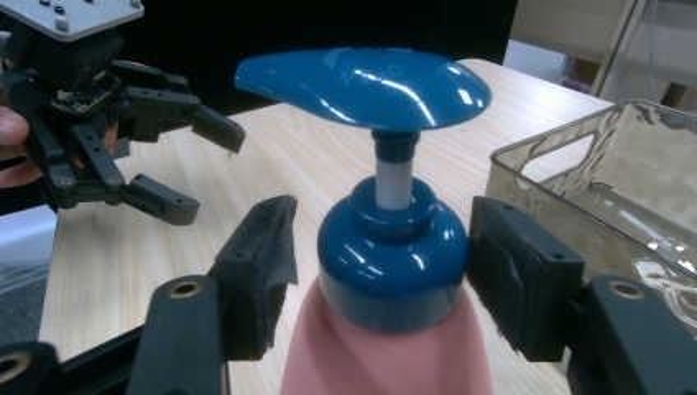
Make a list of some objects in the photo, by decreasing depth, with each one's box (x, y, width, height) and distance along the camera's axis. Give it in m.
clear plastic bin: [0, 206, 56, 90], 1.107 m
clear plastic bin: [487, 100, 210, 239], 0.294 m

